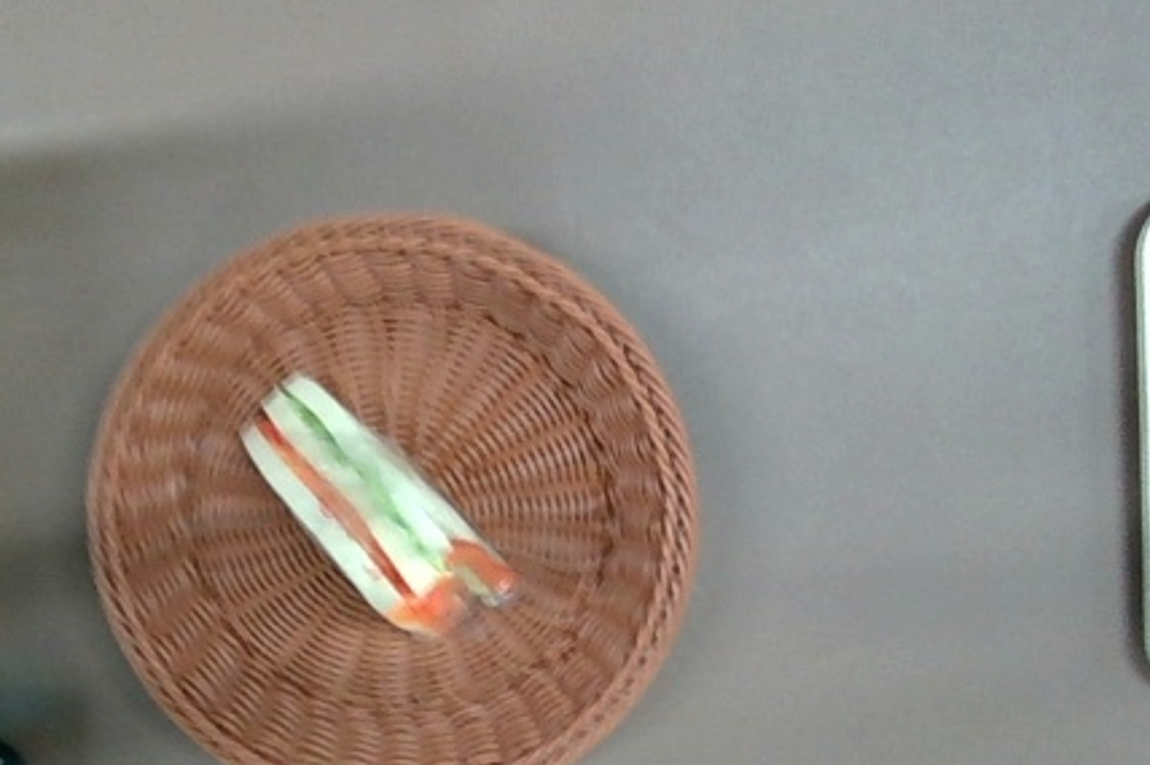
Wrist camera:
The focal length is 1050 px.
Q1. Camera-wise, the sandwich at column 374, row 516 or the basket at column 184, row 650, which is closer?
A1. Pretty sure it's the sandwich.

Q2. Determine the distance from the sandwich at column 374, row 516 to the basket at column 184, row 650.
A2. I get 15.0 centimetres.

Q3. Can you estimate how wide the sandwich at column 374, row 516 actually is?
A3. Best guess: 5.4 centimetres.

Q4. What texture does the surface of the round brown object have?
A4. A woven, wicker-like texture

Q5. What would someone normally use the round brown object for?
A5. It is normally used to hold or serve things such as food.

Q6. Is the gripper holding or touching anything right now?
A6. Nothing that can be seen

